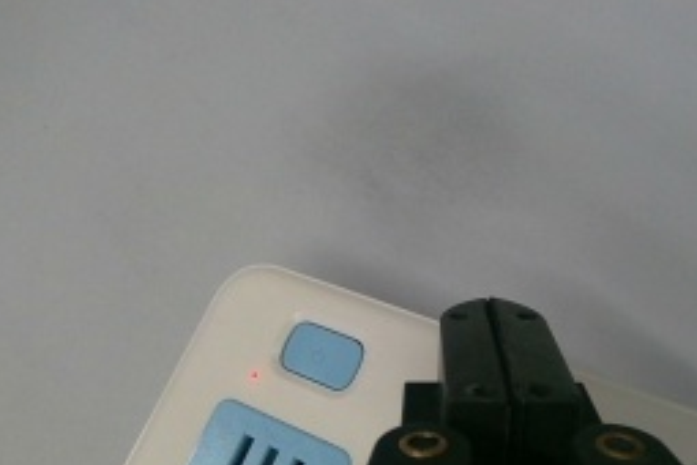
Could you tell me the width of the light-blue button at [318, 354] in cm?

1.1cm.

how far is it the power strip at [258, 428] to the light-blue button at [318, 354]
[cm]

1.9cm.

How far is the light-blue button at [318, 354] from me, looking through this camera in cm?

12.6cm.

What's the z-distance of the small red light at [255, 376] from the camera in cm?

12.7cm.

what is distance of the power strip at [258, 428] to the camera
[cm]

12.3cm.

